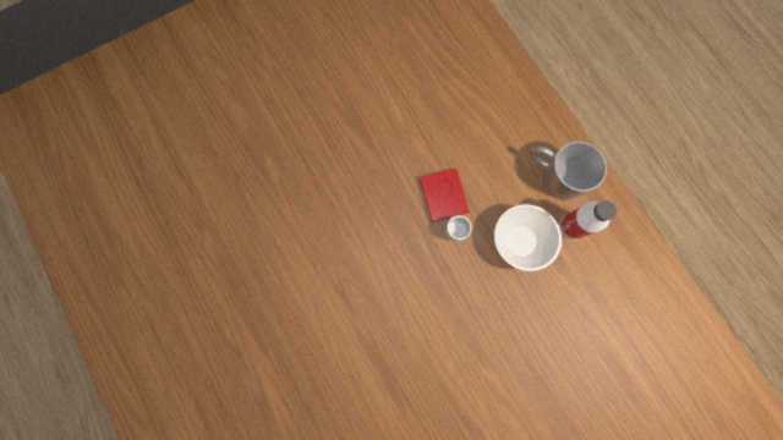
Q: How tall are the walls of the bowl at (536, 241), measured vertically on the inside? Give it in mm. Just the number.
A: 39
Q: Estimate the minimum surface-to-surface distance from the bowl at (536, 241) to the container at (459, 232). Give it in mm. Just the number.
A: 39
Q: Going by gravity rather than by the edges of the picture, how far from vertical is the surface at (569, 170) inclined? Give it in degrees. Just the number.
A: 89
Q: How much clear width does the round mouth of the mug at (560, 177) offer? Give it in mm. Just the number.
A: 82
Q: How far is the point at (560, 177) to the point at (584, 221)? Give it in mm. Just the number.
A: 137
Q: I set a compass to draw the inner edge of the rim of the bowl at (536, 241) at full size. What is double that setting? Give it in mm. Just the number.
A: 104
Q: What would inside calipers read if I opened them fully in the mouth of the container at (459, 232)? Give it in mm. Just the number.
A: 38
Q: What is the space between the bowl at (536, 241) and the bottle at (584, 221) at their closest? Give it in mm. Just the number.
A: 17
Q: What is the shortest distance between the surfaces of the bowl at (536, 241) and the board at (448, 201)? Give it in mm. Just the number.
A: 57
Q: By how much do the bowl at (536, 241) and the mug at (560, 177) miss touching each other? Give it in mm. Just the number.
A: 45
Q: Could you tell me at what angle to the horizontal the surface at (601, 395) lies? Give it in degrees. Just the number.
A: 0
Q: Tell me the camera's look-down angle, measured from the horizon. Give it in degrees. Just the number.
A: 78
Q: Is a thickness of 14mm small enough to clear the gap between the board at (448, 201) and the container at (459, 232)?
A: no
